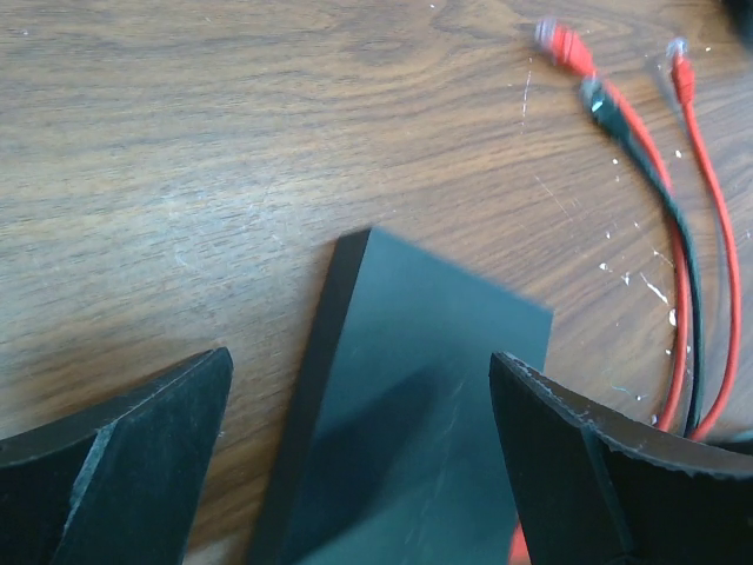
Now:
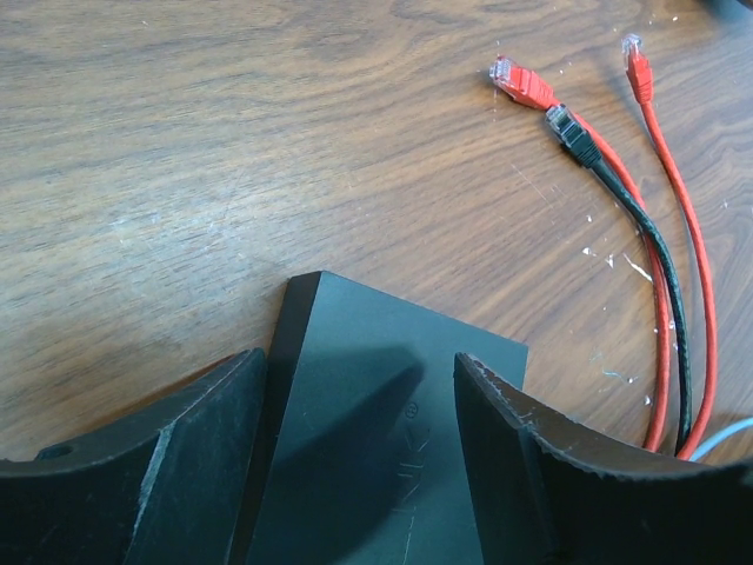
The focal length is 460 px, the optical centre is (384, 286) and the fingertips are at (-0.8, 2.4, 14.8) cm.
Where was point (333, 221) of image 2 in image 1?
[362, 214]
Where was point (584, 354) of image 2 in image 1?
[594, 366]
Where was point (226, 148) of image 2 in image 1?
[270, 138]
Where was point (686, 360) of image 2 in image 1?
[700, 382]
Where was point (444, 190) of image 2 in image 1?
[468, 194]
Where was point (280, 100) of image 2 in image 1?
[322, 98]
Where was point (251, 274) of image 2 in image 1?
[282, 256]
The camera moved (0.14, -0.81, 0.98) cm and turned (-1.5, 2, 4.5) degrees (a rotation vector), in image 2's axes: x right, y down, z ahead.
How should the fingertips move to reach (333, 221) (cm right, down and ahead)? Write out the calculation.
In image 1: (362, 214)
Lens distortion: small
With the camera's turn undone = (362, 214) rotated by (1.5, -2, -4.5) degrees = (340, 204)
Disparity in y = 204 − 221 = -17 px
Pixels from centre = 204 − 286 = -82 px
Depth = (focal length × move down − pixels from centre × move ahead) / disparity = (460 × (-0.81) − (-82) × 0.98) / (-17) = (-372.6 − (-80.36)) / (-17) = -292.24 / (-17) = 17.2 cm
Right of the camera = (x − centre x) × depth / focal length = (333 − 384) × 17.2 / 460 = -1.9 cm
Down from the camera = (y − centre y) × depth / focal length = (221 − 286) × 17.2 / 460 = -2.4 cm
Offset = (right, down, depth) − fingertips = (-1.9, -2.4, 17.2) − (-0.8, 2.4, 14.8) = (-1.1, -4.8, 2.4) cm
Would closing now pinch that exact spot? no
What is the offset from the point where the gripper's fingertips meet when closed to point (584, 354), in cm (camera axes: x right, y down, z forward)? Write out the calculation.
In image 1: (594, 366)
Lens distortion: small
With the camera's turn undone = (594, 366) rotated by (1.5, -2, -4.5) degrees = (579, 337)
Disparity in y = 337 − 354 = -17 px
Pixels from centre = 337 − 286 = 51 px
Depth = (focal length × move down − pixels from centre × move ahead) / disparity = (460 × (-0.81) − 51 × 0.98) / (-17) = (-372.6 − 49.98) / (-17) = -422.58 / (-17) = 24.9 cm
Right of the camera = (x − centre x) × depth / focal length = (584 − 384) × 24.9 / 460 = 10.8 cm
Down from the camera = (y − centre y) × depth / focal length = (354 − 286) × 24.9 / 460 = 3.7 cm
Offset = (right, down, depth) − fingertips = (10.8, 3.7, 24.9) − (-0.8, 2.4, 14.8) = (11.6, 1.3, 10.1) cm
Would closing now pinch that exact spot? no
